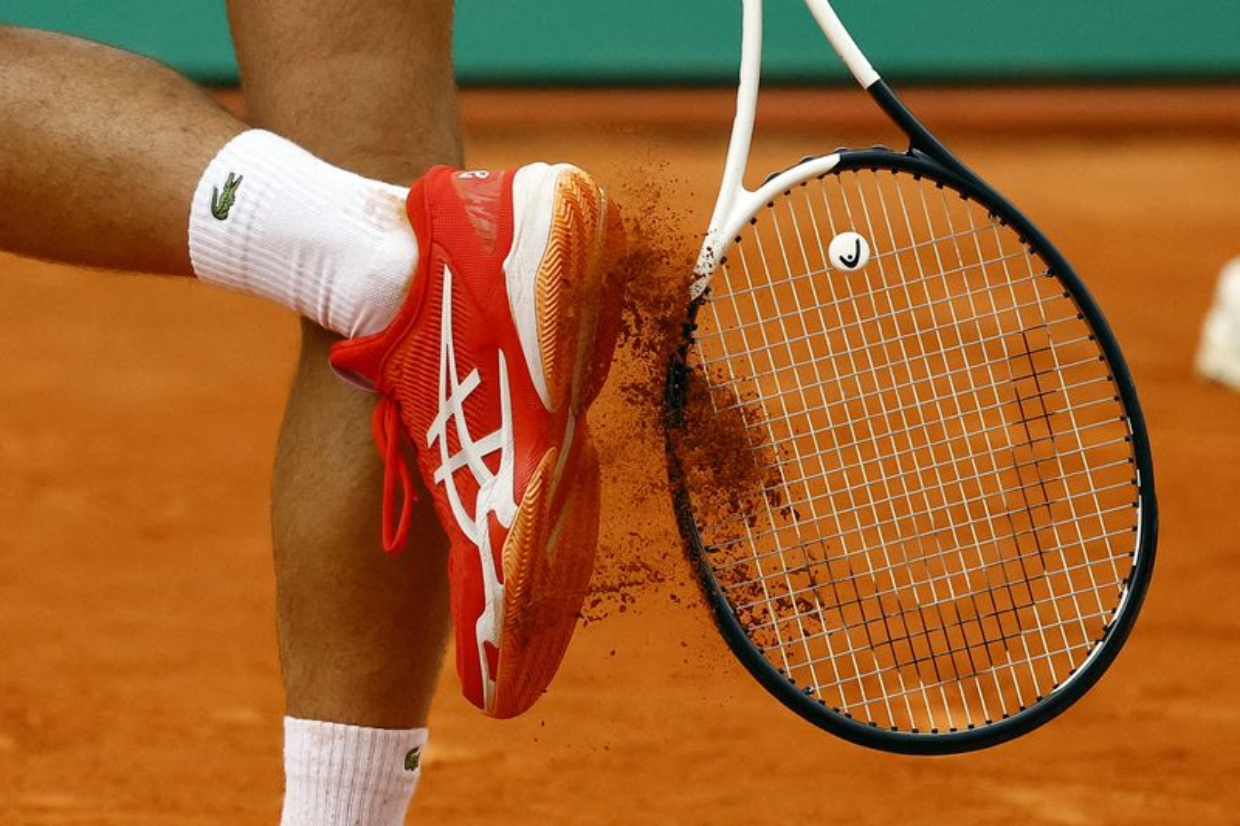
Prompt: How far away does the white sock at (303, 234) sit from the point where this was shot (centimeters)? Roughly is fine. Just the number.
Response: 138

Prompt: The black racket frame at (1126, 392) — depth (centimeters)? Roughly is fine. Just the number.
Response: 155

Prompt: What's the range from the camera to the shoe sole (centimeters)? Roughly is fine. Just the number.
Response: 141

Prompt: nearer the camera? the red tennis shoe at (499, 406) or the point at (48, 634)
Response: red tennis shoe at (499, 406)

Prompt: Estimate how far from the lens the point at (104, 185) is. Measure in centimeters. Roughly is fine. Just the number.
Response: 139

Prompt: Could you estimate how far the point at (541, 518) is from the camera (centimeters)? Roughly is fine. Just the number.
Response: 139

